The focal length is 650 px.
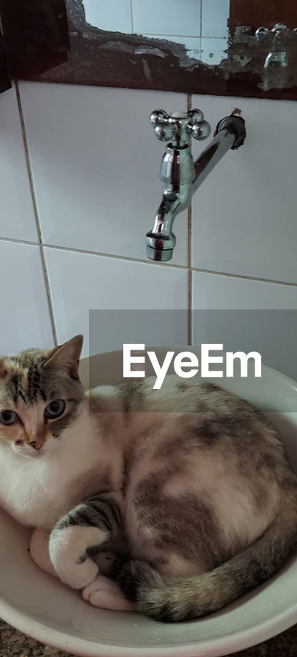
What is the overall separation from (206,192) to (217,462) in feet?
1.21

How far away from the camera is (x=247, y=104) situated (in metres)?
0.81

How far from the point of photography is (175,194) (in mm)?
697

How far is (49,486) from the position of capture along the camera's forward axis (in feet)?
2.52

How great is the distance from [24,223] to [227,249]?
1.10 ft

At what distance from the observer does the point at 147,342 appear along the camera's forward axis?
3.50 ft

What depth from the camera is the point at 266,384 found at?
85cm

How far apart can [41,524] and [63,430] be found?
0.11 m

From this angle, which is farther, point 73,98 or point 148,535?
point 73,98

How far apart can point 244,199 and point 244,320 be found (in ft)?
0.63

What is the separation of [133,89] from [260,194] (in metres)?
0.21

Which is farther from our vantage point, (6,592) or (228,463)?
(228,463)

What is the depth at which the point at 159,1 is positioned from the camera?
2.60ft

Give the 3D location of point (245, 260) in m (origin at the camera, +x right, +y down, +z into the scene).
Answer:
(0.14, -0.10, 0.92)

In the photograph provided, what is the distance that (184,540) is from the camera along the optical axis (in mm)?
700

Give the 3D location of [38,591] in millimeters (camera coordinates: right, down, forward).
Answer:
(-110, 262, 632)

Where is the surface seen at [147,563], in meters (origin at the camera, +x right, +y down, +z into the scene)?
(0.00, 0.26, 0.70)

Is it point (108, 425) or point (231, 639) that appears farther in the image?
point (108, 425)

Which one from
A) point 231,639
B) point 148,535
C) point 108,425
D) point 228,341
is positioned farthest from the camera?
point 228,341

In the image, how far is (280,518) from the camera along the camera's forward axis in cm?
70

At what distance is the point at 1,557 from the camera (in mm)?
665

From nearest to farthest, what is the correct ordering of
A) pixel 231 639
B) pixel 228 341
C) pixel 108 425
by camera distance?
pixel 231 639, pixel 108 425, pixel 228 341

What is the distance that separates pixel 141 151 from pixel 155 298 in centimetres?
23
